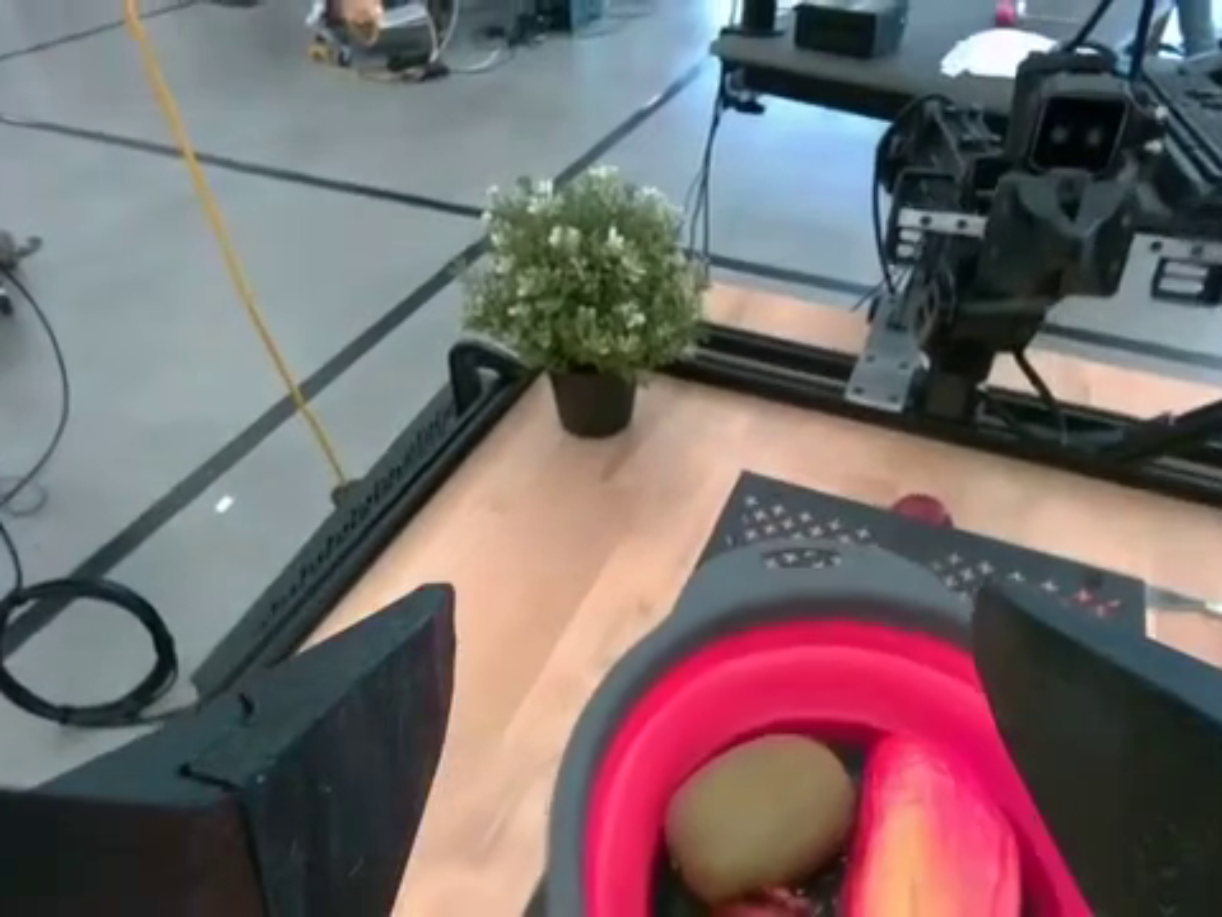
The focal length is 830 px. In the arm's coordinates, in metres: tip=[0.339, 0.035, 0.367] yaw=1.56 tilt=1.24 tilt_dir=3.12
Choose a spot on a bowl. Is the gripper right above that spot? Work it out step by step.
Bowl: at (836, 668)
Where the gripper would land: below the image
Gap right in the image ≈ 0.073 m
Gap up in the image ≈ 0.130 m
Image right, in the arm's axes = (cos(yaw), sin(yaw)) = (cos(1.56), sin(1.56)) = (0.011, 1.000)
Image up, in the arm's axes = (-sin(yaw), cos(yaw)) = (-1.000, 0.011)
Move = gap right * image right + gap up * image up = 0.073 * (0.011, 1.000) + 0.130 * (-1.000, 0.011) = (-0.129, 0.074) m
Target = tip + move = (0.339, 0.035) + (-0.129, 0.074) = (0.210, 0.109) m
Length of the move = sqrt((-0.129)^2 + 0.074^2) = 0.149 m
Lined up (within 0.02 m)? 0.149 >= 0.02, so no
